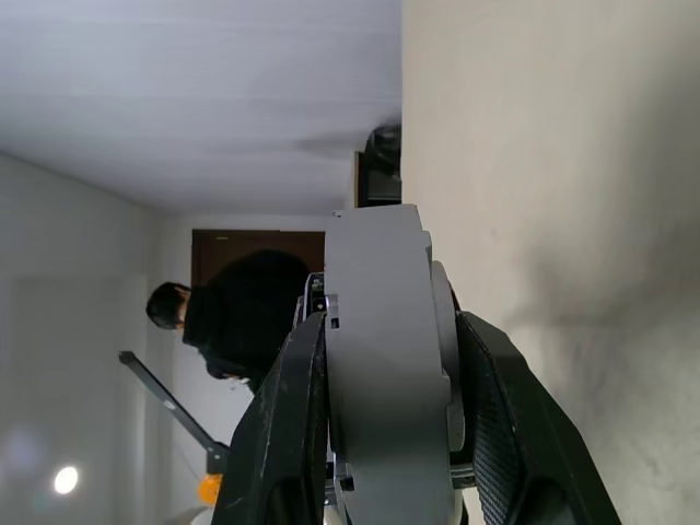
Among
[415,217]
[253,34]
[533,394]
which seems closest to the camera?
[533,394]

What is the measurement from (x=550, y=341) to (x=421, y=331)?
0.157 m

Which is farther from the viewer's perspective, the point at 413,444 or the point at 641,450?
the point at 641,450

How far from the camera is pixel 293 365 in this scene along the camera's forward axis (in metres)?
0.075

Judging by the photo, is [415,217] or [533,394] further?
[415,217]

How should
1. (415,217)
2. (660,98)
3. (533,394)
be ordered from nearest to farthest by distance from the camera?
(533,394) < (415,217) < (660,98)

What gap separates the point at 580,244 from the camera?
18.6 cm

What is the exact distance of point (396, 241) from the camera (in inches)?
3.73

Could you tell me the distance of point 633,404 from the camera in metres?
0.149

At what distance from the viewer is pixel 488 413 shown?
0.074 metres

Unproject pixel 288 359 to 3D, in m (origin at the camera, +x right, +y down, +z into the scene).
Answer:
(-0.010, 0.017, 0.077)

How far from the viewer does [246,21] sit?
2.792ft

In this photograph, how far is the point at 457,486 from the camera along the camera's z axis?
0.275 ft

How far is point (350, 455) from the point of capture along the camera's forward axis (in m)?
0.079

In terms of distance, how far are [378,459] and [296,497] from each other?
24 mm

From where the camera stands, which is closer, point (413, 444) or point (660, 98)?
point (413, 444)

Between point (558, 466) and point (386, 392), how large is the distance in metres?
0.029

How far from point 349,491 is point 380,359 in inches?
1.03

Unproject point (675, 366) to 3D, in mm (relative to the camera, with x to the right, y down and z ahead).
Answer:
(102, 32, 132)

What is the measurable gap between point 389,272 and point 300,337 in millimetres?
22

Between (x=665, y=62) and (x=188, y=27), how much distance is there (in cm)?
93.8

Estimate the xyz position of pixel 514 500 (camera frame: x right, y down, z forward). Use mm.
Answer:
(25, 36, 64)

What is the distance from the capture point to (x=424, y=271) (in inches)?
3.49
